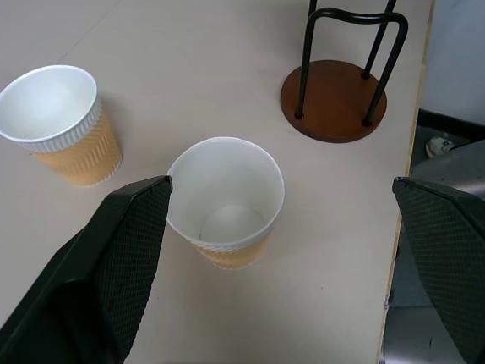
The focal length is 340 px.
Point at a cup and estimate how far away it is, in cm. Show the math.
Position in the image: (50, 112)
Edges: (39, 159), (93, 79)
Size in the image = √((93 - 39)² + (159 - 79)²) = 97 px
Physical size ≈ 7.3 cm
Depth = focal length · physical size / size in the image = 340 · 7.3 / 97 = 25.6 cm
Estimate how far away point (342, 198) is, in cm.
29.0
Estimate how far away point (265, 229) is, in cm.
19.1
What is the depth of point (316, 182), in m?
0.30
